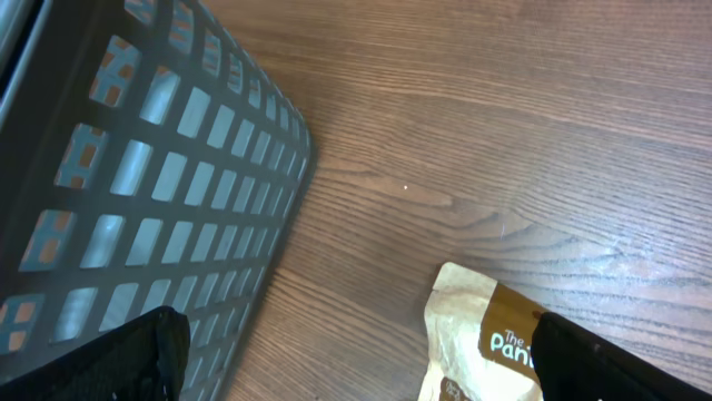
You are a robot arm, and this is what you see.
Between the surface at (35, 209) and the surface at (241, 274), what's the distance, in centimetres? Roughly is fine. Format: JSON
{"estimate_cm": 18}
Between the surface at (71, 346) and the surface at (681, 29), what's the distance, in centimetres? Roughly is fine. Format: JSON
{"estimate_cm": 45}
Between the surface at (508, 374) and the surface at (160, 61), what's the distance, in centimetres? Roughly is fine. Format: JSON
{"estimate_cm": 28}
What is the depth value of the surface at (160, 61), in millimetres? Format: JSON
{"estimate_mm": 160}
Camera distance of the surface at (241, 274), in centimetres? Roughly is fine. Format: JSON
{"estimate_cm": 30}
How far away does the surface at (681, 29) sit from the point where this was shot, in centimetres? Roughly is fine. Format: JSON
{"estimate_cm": 28}
